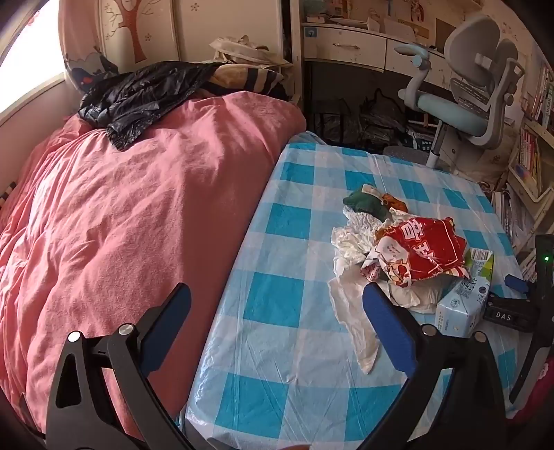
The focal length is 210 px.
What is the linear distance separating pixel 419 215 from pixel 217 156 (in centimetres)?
33.9

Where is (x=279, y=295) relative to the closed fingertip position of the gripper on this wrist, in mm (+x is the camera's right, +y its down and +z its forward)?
(4, 38, 83)

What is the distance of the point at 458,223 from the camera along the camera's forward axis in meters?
0.272

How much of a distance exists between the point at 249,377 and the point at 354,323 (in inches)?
4.41

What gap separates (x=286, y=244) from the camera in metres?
0.258

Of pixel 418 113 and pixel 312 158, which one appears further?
pixel 418 113

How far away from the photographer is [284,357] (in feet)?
0.551

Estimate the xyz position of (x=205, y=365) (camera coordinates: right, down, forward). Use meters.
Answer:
(-0.065, 0.132, 0.161)

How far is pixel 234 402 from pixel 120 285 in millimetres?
156

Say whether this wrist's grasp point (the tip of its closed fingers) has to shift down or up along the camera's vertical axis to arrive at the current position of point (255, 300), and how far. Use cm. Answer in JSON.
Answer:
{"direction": "down", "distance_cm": 4.3}

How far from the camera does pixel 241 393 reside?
14.2cm

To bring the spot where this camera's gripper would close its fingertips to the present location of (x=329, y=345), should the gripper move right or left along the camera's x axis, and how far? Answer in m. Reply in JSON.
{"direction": "right", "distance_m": 0.051}

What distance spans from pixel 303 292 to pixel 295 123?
0.453 meters

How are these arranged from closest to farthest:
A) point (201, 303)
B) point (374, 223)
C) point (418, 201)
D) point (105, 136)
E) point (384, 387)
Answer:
point (384, 387) → point (201, 303) → point (374, 223) → point (418, 201) → point (105, 136)

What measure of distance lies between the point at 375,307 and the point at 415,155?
1147 mm

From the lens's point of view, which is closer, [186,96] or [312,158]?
[312,158]

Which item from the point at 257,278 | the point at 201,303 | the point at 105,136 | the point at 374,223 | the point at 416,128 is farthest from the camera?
the point at 416,128

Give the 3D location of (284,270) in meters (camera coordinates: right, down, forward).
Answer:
(0.010, 0.051, 0.234)

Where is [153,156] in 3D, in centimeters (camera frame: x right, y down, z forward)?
(-22.2, -12.4, 33.0)

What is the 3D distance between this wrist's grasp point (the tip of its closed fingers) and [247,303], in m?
0.094

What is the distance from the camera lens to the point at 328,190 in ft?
1.079

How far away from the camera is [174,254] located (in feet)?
0.680

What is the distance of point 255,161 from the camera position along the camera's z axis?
0.362m

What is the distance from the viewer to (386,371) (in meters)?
0.148

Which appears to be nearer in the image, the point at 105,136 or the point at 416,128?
the point at 105,136

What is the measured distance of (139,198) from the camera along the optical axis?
0.250m

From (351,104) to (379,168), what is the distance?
1.281m
